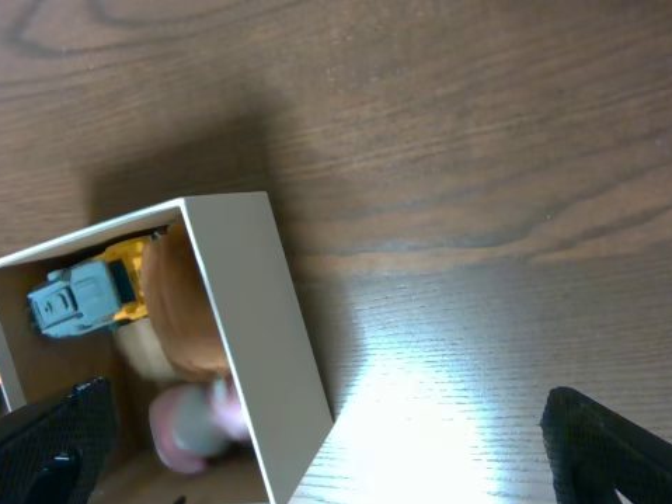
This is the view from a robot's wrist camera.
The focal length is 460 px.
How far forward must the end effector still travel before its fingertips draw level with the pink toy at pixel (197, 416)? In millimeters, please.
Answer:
178 millimeters
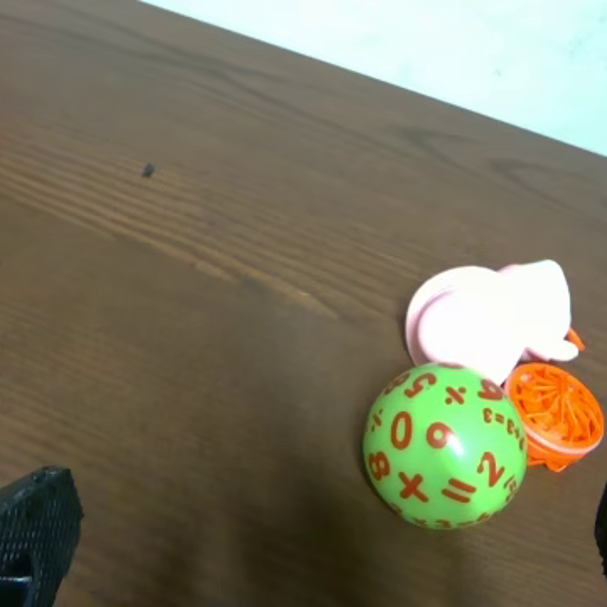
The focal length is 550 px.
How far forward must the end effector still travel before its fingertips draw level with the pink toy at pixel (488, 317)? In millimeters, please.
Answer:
165 millimeters
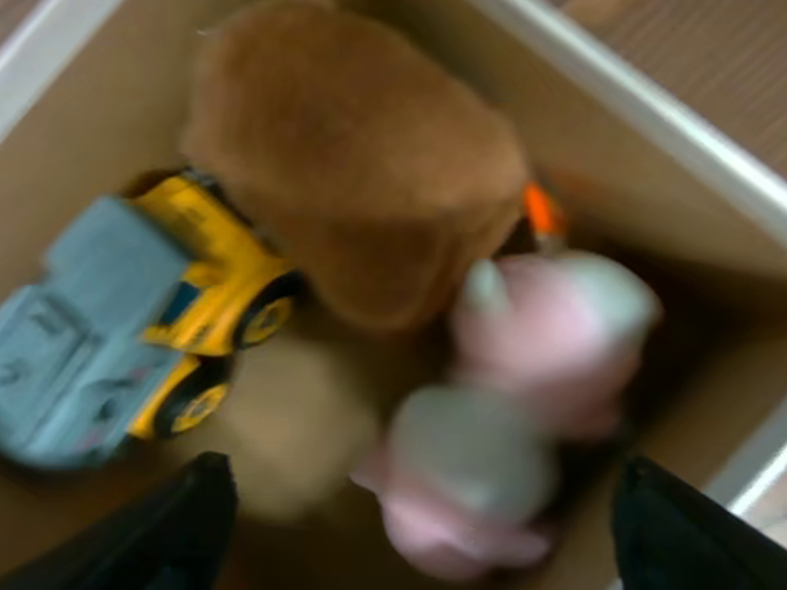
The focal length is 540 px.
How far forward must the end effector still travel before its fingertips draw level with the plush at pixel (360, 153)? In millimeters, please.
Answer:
68 millimeters
